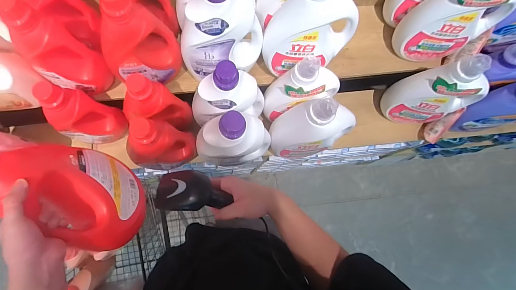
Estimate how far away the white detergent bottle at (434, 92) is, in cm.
79.1
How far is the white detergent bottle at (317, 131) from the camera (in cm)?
70.5
